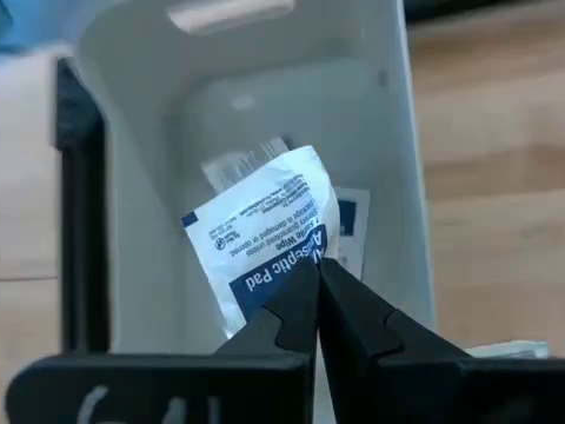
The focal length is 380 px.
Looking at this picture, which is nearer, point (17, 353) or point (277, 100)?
point (277, 100)

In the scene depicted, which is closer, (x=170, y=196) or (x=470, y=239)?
(x=470, y=239)

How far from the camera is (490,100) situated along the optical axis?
0.189 meters

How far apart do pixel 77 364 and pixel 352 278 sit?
6.8 cm

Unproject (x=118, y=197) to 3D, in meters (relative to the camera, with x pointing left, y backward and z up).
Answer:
(0.079, -0.183, 0.007)

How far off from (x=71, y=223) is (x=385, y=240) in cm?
18.9

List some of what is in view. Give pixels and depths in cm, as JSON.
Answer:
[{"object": "white antiseptic pad packet", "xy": [265, 236], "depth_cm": 12.4}, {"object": "white tray", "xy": [131, 177], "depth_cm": 19.3}]

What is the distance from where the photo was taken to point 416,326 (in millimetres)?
68

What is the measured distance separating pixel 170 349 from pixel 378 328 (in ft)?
0.560

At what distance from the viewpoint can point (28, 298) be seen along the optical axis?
265 millimetres

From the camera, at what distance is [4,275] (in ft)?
0.900

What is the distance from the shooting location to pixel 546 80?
0.182m

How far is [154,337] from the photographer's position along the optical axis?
0.646 ft

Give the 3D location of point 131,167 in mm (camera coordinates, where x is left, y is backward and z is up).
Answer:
(77, -194, 22)

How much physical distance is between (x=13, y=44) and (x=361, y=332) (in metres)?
1.725

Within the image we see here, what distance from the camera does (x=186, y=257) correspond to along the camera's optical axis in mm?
228

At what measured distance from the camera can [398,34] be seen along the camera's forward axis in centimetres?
12.7

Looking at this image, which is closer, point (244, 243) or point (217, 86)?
point (244, 243)
